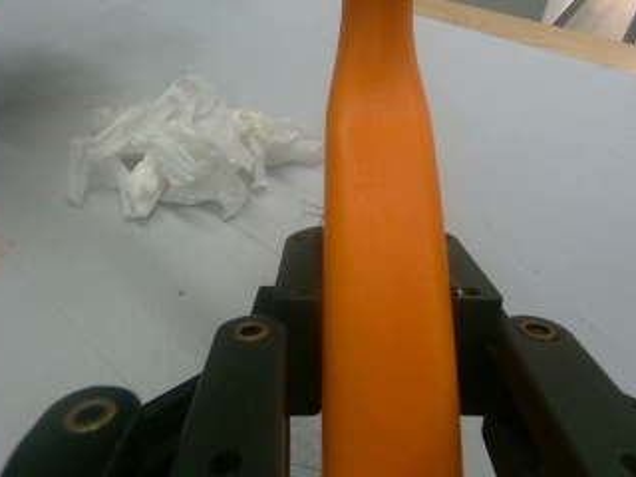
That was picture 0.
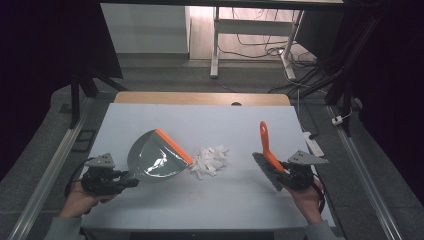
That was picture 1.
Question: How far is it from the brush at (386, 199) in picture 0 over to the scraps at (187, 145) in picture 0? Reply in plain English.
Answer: Roughly 19.3 centimetres in a straight line.

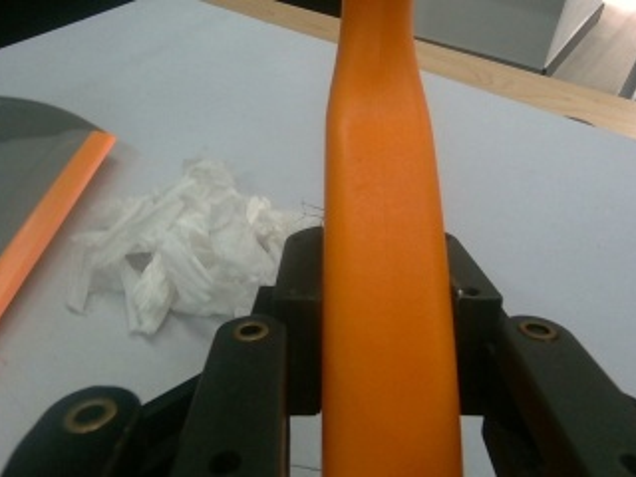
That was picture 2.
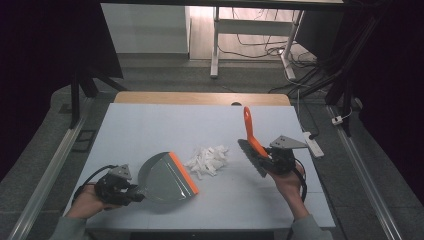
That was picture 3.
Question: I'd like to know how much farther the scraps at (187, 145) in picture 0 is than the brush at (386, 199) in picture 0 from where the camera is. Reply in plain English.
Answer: Something like 16.5 centimetres.

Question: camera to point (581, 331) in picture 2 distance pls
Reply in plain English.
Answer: The depth is 21.6 centimetres.

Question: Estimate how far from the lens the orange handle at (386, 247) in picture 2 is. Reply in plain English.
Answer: 7.9 centimetres or so.

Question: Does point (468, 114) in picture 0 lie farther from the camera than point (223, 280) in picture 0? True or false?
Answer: True.

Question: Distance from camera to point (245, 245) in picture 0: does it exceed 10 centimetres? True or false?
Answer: True.

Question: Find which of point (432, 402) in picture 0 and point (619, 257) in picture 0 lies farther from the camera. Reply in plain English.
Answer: Point (619, 257) in picture 0 is the more distant one.

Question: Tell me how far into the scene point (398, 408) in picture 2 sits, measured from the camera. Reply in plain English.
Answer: The depth is 6.8 centimetres.

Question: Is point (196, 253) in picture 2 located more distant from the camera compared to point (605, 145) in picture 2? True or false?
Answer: False.

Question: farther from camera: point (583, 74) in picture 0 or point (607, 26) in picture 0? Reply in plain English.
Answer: point (607, 26) in picture 0

